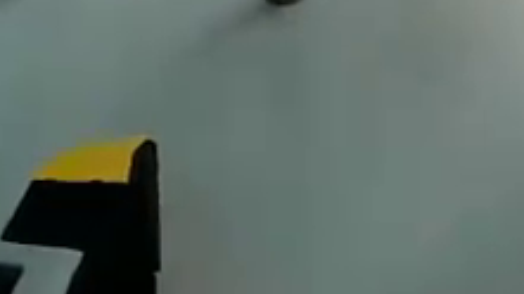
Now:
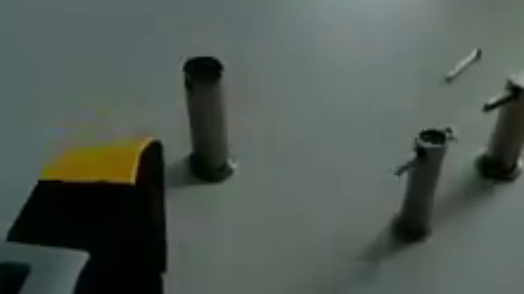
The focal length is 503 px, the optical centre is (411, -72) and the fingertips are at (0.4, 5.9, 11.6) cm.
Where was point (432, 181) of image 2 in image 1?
out of view
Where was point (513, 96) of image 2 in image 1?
out of view
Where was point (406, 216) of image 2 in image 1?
out of view
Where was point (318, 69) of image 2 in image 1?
out of view
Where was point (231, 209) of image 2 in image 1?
out of view
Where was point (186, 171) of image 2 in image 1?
out of view
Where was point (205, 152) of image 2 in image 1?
out of view
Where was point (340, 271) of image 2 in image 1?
[207, 35]
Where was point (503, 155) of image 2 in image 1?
out of view
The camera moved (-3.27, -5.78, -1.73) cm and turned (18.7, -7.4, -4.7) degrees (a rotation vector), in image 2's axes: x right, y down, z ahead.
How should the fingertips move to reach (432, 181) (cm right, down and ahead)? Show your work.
In image 1: out of view, so can't triangulate
Depth by eye ≈ 20.0 cm
Right of the camera ≈ 0.9 cm
Down from the camera ≈ 11.1 cm
Offset = (right, down, depth) - fingertips = (0.9, 11.1, 20.0) - (0.4, 5.9, 11.6) = (0.5, 5.2, 8.4) cm
If I closed now, would that point be between the fingertips? no
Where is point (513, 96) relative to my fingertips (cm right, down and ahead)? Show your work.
In image 1: out of view, so can't triangulate
Depth by eye ≈ 24.3 cm
Right of the camera ≈ 5.2 cm
Down from the camera ≈ 8.5 cm
Offset = (right, down, depth) - fingertips = (5.2, 8.5, 24.3) - (0.4, 5.9, 11.6) = (4.8, 2.6, 12.7) cm
If I closed now, would that point be between the fingertips? no
